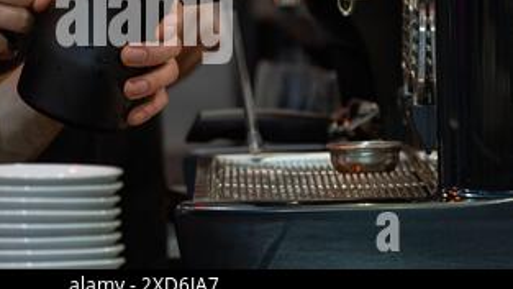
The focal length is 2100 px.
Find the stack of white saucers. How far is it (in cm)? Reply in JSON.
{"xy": [41, 217], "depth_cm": 170.4}
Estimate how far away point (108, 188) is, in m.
1.75
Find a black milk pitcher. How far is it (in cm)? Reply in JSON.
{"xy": [90, 61], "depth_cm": 169.8}
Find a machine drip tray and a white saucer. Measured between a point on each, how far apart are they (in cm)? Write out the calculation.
Machine drip tray: pixel (310, 179), depth ~ 187.3 cm
White saucer: pixel (41, 174), depth ~ 172.6 cm
Offset across the image ~ 23.3 cm
Depth offset = 187.3 - 172.6 = 14.7 cm
Straight-line distance = sqrt(offset across the image**2 + depth offset**2) = sqrt(23.3**2 + 14.7**2) = 27.5 cm
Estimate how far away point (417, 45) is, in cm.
173.7
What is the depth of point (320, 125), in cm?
226.2
